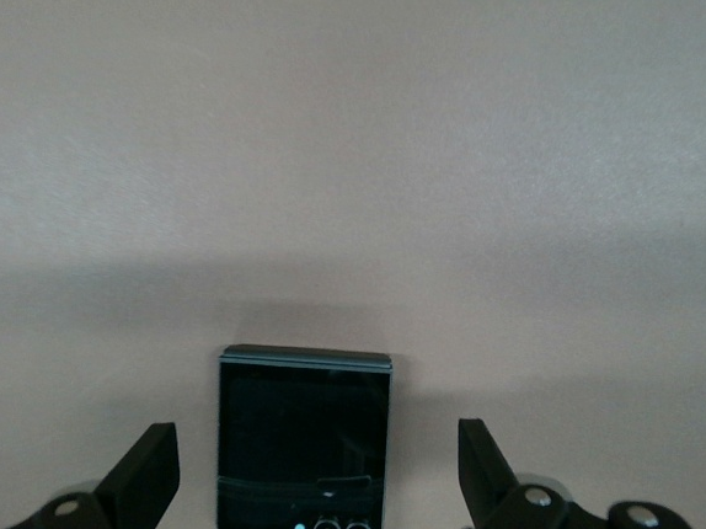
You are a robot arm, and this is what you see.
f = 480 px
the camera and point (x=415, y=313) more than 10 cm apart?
Yes
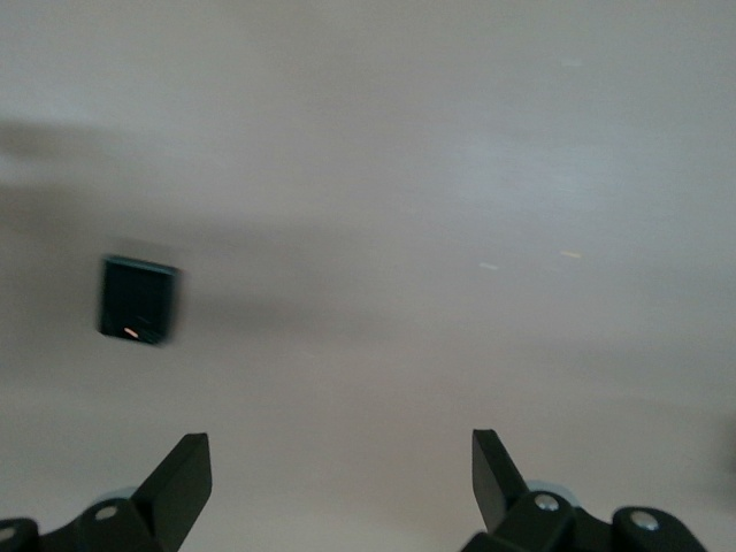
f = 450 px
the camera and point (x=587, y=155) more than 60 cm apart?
No
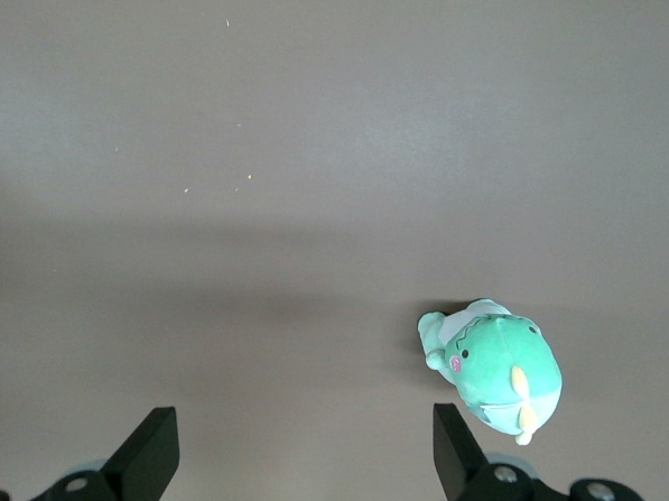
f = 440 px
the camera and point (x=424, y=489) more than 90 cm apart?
No
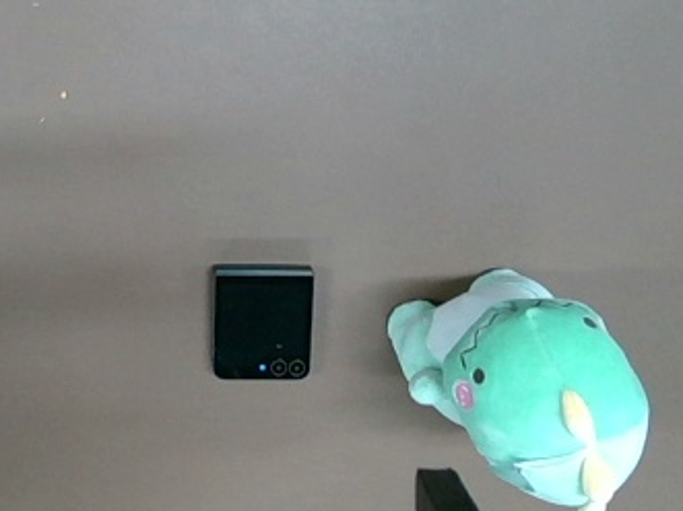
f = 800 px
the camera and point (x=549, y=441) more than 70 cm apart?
No
